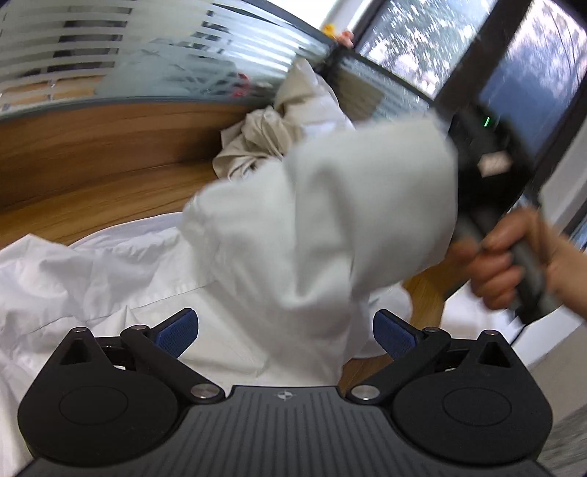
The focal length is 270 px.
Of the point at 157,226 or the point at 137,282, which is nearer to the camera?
the point at 137,282

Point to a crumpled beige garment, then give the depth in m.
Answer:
[264,136], 0.490 m

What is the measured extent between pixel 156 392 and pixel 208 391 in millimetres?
14

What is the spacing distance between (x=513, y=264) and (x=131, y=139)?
19.91 inches

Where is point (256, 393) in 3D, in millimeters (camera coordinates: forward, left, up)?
(61, 8, -36)

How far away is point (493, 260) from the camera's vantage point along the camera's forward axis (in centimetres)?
15.9

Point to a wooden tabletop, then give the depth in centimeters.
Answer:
(92,184), 35.1 centimeters

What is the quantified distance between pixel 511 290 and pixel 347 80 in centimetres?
61.7

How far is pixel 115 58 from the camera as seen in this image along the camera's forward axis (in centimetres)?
25.9

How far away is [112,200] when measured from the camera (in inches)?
13.85

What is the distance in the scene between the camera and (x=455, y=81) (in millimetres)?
1099

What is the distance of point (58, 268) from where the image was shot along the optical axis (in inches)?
7.86

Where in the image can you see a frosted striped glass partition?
(128,55)

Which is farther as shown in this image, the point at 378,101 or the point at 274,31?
the point at 378,101

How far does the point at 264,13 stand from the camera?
36.4 centimetres

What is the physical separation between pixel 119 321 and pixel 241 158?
371mm

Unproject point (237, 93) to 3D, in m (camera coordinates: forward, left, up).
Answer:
(0.494, 0.104, 0.303)

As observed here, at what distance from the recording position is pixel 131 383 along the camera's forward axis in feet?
0.19

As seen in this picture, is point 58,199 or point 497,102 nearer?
point 58,199

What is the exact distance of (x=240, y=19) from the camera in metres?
0.35
